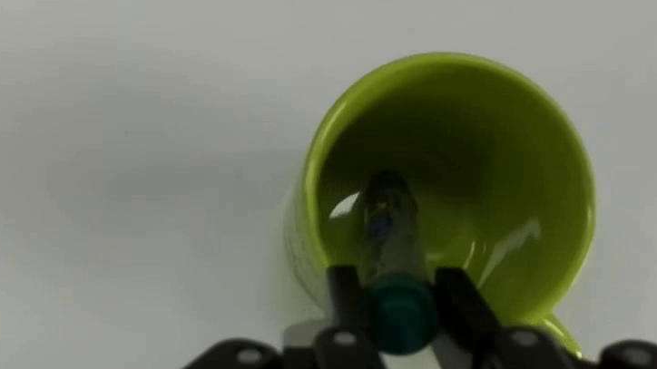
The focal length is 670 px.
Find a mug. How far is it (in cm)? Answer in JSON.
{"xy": [444, 119], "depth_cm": 23.8}
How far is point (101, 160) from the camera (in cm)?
28.2
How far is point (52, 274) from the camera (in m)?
0.276
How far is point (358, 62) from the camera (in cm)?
29.2
